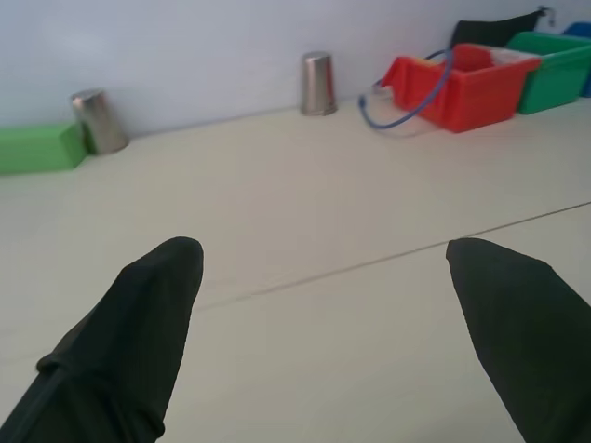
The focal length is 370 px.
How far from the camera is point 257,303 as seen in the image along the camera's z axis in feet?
0.859

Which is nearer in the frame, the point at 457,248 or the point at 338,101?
the point at 457,248

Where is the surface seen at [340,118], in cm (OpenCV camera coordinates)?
(6.9, -15.8, 56.4)

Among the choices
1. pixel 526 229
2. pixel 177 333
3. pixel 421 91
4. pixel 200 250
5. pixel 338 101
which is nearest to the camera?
pixel 177 333

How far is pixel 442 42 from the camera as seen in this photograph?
2.011ft

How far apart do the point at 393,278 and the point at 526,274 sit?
0.640ft

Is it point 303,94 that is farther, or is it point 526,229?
point 303,94

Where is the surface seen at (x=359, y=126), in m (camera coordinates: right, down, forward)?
(0.093, -0.139, 0.532)

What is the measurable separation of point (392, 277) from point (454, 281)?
17.2 centimetres

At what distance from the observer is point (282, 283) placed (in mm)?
277

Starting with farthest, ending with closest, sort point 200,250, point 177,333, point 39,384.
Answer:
point 200,250 > point 177,333 > point 39,384

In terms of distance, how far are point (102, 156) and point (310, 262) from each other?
1.345 ft

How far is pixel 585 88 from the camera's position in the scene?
53.0cm

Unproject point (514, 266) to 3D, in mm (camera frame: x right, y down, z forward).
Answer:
(47, 10, 78)

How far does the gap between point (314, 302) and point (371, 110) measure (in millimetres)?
411

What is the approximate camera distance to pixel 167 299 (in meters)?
0.076

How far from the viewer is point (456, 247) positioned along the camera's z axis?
0.329 feet

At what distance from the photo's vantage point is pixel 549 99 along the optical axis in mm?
506

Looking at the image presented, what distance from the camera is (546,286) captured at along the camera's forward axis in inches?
2.77

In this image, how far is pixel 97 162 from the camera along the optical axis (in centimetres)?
52.9

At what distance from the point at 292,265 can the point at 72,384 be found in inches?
9.32

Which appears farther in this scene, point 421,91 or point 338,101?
point 338,101

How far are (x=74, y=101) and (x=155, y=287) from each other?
545 mm
